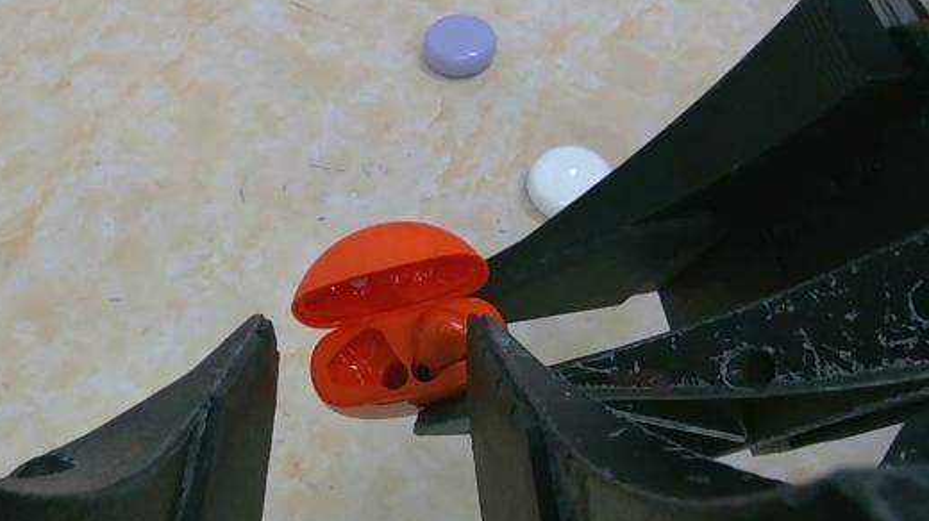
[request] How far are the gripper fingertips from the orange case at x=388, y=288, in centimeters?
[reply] 1.7
